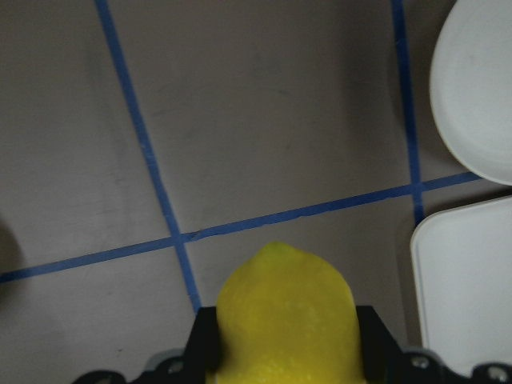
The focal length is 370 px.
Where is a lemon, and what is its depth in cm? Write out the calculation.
Position in the image: (286, 318)
Endpoints: (217, 313), (355, 313)
Span in pixels = 355 - 217 = 138 px
Real span ≈ 5.1 cm
Distance = focal length · real span / span in pixels = 370 · 5.1 / 138 = 13.7 cm
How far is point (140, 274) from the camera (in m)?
0.370
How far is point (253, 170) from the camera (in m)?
0.345
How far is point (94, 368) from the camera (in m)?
0.400
